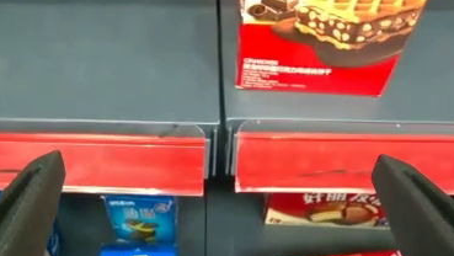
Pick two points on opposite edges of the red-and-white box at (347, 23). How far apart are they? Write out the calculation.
Actual size ≈ 9.2 cm
Edge pixels: (241, 20), (413, 26)
Size in pixels = √((413 − 241)² + (26 − 20)²) = 172 px
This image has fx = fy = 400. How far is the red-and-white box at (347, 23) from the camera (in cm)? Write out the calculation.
Distance = focal length × actual size / size in pixels = 400 × 9.2 / 172 = 21.4 cm
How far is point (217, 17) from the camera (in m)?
0.32
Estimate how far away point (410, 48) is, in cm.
28.7
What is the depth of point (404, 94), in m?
0.26
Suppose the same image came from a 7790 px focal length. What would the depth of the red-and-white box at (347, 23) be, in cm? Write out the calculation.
Distance = focal length × actual size / size in pixels = 7790 × 9.2 / 172 = 416.7 cm
